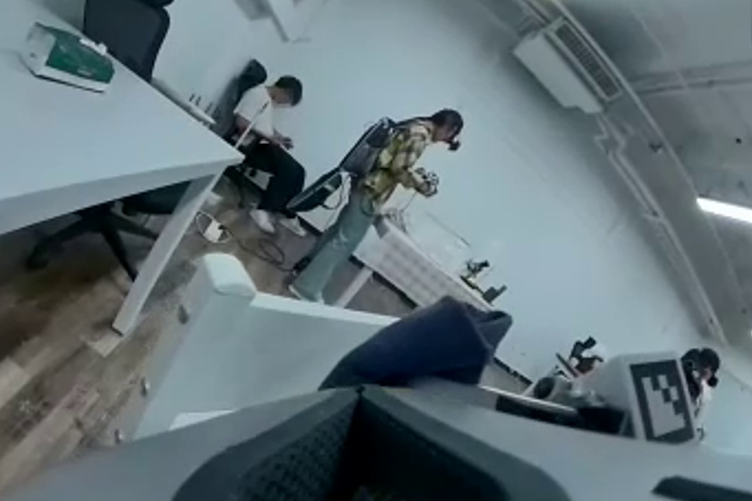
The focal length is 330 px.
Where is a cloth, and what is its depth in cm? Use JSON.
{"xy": [270, 157], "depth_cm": 259.4}
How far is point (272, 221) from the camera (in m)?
2.71
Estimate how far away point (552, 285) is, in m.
3.63
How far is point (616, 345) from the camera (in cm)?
392.1
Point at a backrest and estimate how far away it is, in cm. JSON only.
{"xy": [133, 29], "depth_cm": 100.3}
